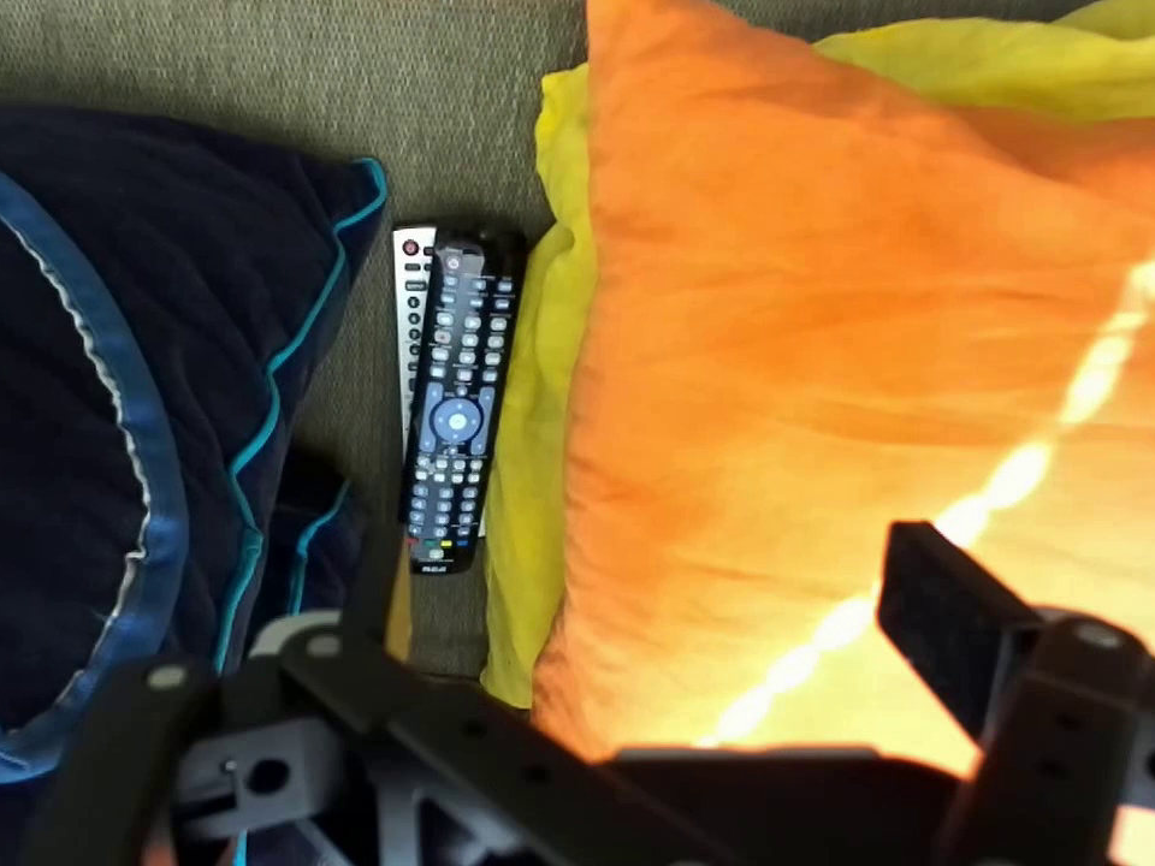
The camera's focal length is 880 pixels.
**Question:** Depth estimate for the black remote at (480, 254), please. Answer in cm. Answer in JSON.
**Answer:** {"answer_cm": 44}

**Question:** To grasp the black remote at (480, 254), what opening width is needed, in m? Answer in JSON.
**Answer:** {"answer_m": 0.05}

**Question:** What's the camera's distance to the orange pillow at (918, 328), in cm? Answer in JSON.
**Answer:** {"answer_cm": 28}

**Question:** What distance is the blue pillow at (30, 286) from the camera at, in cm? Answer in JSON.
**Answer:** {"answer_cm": 29}

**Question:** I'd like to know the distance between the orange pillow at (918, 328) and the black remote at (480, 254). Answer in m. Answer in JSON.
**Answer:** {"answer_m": 0.22}

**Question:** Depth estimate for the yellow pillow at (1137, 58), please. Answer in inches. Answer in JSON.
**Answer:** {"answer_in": 12}

